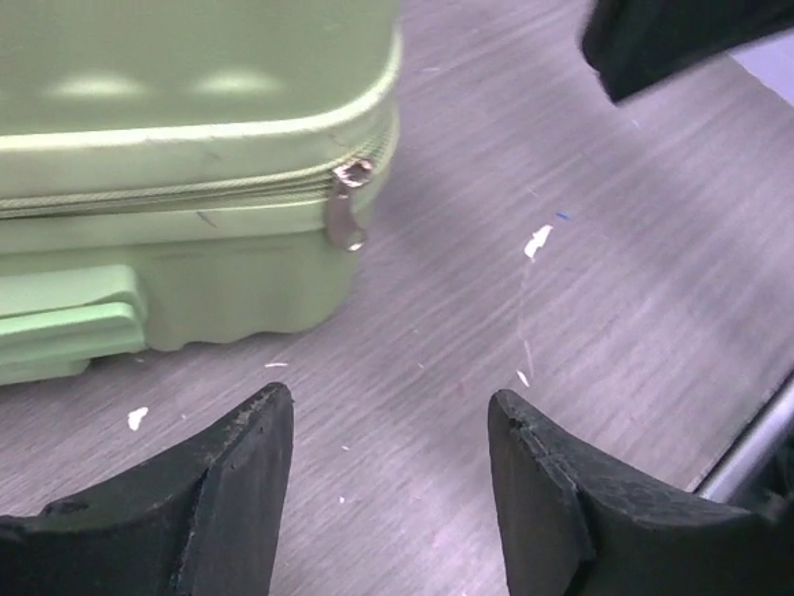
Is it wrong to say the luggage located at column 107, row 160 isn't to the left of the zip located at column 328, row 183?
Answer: yes
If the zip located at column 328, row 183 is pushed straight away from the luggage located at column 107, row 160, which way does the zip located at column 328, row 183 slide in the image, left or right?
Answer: right
